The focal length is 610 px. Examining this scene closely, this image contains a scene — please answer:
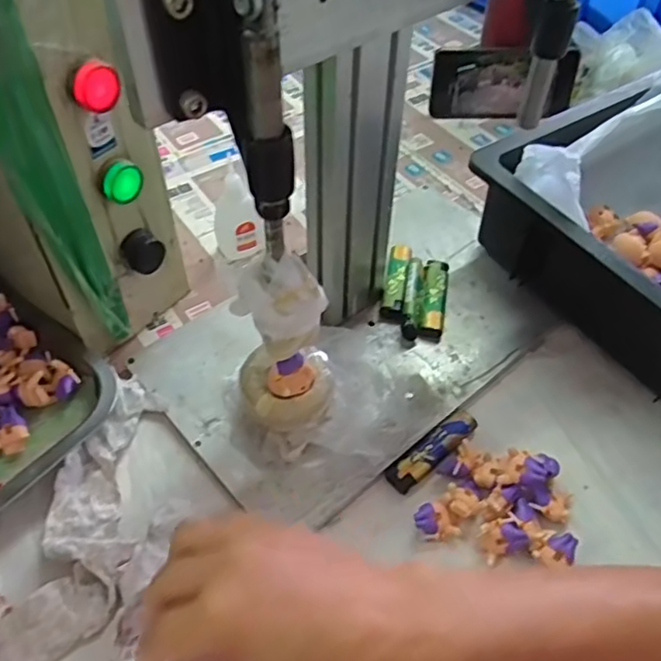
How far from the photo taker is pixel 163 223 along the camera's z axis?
473mm

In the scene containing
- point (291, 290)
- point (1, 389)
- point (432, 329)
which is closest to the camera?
point (291, 290)

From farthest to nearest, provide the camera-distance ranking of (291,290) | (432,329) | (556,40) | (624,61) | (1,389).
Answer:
1. (624,61)
2. (432,329)
3. (1,389)
4. (556,40)
5. (291,290)

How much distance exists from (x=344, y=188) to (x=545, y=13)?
0.159 meters

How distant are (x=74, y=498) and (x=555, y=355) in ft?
1.238

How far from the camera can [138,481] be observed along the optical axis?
16.73 inches

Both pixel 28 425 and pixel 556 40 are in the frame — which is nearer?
pixel 556 40

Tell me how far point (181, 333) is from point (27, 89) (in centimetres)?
21.4

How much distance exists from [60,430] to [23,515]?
5.9 cm

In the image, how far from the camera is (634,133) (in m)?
0.618

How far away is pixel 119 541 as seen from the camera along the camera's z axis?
0.378 meters

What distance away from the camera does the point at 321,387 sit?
1.372 feet

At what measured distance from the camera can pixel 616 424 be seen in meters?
0.455

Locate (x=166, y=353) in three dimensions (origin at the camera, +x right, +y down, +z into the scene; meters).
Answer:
(-0.130, 0.018, 0.481)

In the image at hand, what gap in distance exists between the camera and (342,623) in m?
0.257

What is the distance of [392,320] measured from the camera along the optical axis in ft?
1.667

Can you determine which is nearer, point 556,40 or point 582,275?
point 556,40

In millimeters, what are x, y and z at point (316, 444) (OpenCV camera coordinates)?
(-10, 80, 426)

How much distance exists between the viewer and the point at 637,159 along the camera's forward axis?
2.048ft

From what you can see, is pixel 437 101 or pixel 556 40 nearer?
pixel 556 40

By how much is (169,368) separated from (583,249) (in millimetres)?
322

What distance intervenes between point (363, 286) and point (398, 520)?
18.9 cm

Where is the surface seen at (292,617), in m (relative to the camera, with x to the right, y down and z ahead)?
(-0.016, 0.121, 0.256)
